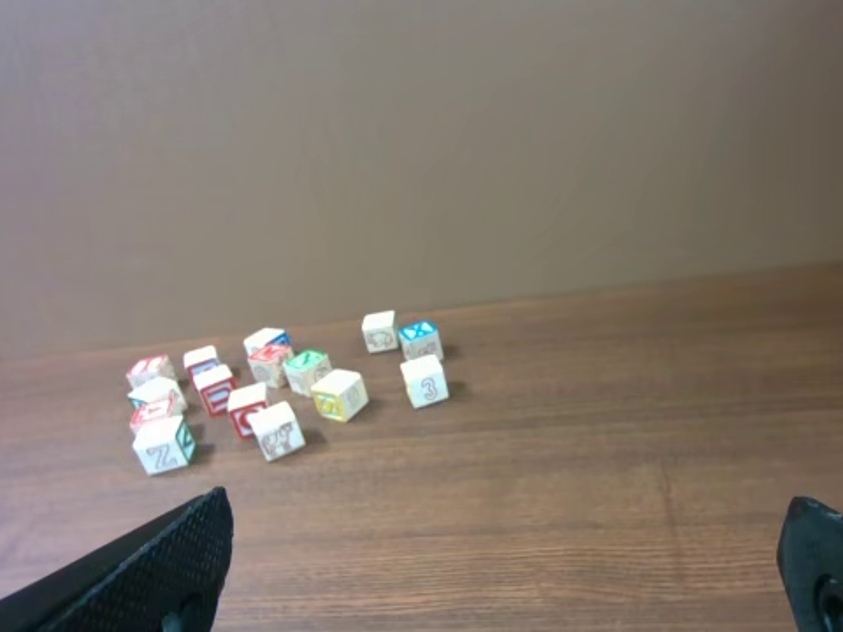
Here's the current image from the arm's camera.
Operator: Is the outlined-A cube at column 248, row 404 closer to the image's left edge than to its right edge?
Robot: yes
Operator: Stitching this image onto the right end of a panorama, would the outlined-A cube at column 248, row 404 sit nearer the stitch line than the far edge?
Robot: yes
